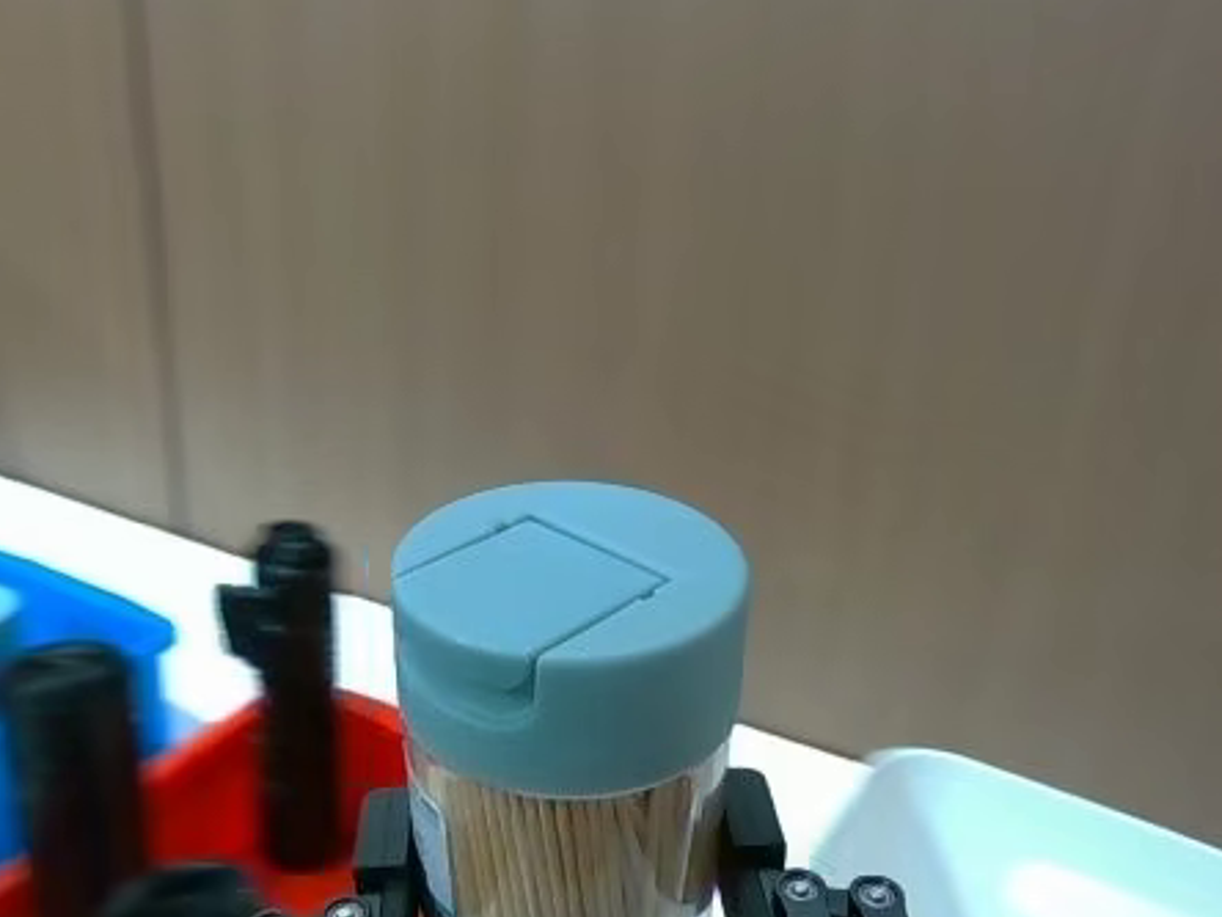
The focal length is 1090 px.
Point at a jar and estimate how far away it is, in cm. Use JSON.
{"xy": [565, 615], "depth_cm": 12.2}
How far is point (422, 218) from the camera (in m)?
0.61
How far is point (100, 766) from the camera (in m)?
0.35
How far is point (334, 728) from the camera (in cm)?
46.9
